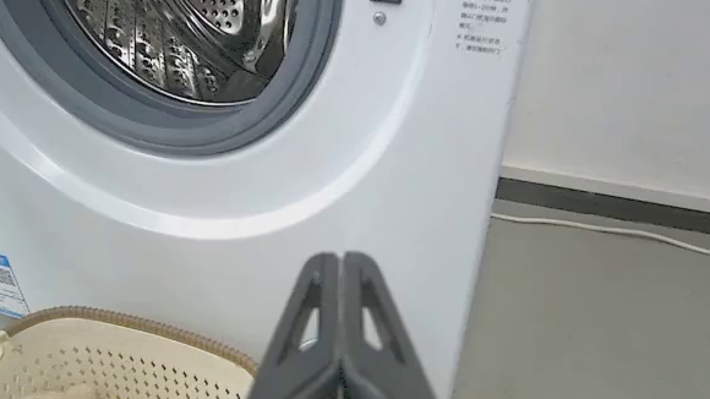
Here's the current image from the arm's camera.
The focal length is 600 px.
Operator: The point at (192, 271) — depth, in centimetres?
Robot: Roughly 60.1 cm.
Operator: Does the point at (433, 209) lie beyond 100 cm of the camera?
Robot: no
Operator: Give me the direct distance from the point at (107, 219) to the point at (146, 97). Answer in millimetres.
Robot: I'd say 130 mm.
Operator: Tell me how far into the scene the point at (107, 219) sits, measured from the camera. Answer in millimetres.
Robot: Close to 597 mm.
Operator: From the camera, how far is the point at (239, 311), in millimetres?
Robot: About 613 mm from the camera.
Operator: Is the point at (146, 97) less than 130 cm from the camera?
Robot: yes
